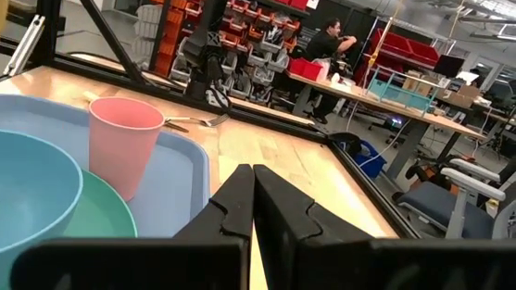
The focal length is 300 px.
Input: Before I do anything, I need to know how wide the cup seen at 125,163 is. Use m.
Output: About 0.066 m
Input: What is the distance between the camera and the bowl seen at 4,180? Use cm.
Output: About 26.6 cm
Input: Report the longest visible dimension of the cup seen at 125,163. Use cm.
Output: About 9.7 cm
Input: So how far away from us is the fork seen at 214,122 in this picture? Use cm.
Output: About 67.0 cm
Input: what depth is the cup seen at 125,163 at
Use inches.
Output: About 12.3 in
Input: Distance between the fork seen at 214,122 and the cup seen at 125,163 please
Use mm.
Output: About 370 mm
